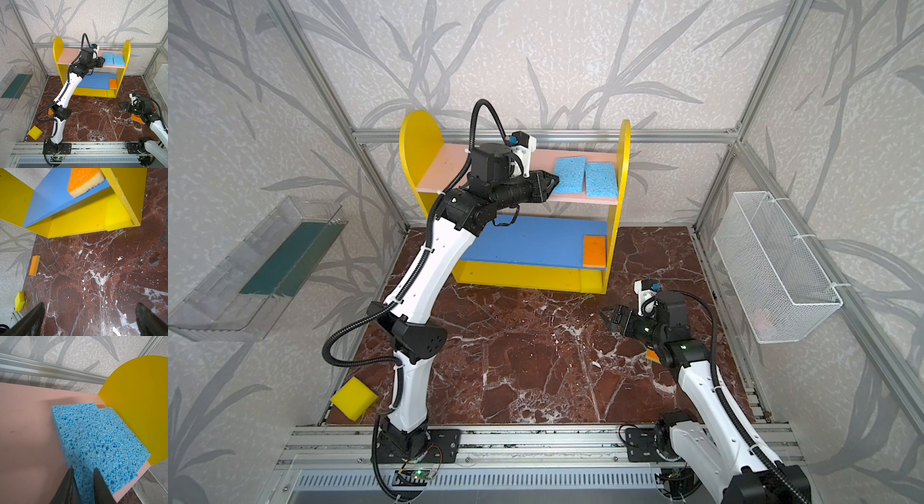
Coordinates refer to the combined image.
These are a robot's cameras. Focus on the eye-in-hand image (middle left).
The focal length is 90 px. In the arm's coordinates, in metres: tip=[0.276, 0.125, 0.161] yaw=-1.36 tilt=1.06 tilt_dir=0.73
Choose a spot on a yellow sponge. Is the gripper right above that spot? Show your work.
Yellow sponge: pixel (116, 216)
Going straight down, the gripper lands at: (135, 299)
Error right in the image ≈ 0.001 m
Error up in the image ≈ 0.181 m
Image right, in the arm's axes = (cos(yaw), sin(yaw)) = (cos(-1.36), sin(-1.36)) = (0.209, -0.978)
Image up, in the arm's axes = (-sin(yaw), cos(yaw)) = (0.978, 0.209)
Move = error right × image right + error up × image up = 0.001 × (0.209, -0.978) + 0.181 × (0.978, 0.209) = (0.177, 0.037) m
Goal = tip + move = (0.276, 0.125) + (0.177, 0.037) = (0.453, 0.162) m
Distance to move = √(0.177² + 0.037²) = 0.181 m
Lined up (within 0.02 m)? 0.181 ≥ 0.02, so no
